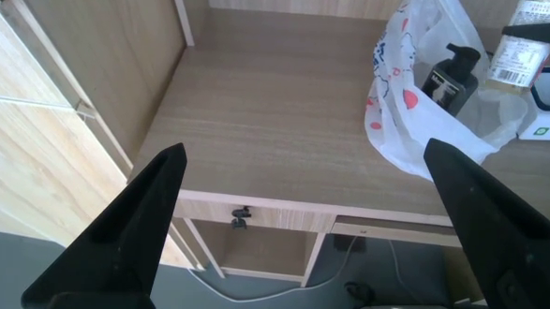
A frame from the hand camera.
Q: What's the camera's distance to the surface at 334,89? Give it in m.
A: Roughly 0.563 m from the viewpoint.
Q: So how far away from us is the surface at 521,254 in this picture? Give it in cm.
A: I'd say 7.8 cm.
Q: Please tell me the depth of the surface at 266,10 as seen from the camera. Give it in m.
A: Approximately 0.700 m.
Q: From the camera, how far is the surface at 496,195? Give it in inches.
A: About 3.7 in from the camera.
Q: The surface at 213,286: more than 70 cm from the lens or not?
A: Yep
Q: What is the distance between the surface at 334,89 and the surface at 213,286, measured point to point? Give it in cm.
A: Close to 78.4 cm.
